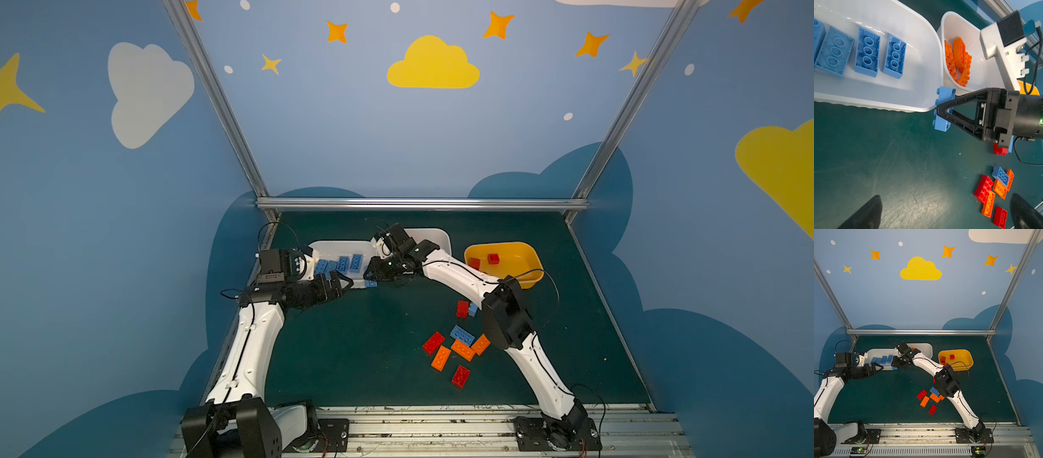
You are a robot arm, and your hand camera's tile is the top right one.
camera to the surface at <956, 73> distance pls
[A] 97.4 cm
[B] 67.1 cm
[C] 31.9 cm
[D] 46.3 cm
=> C
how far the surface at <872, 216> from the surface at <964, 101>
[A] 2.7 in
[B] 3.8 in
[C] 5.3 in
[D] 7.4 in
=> C
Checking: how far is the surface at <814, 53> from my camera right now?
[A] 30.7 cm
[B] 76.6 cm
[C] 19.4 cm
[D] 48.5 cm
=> C
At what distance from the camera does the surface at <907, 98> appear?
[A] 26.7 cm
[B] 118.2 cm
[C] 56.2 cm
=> A
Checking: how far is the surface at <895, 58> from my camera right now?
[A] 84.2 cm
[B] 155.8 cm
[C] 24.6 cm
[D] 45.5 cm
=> C
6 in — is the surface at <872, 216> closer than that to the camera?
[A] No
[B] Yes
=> B
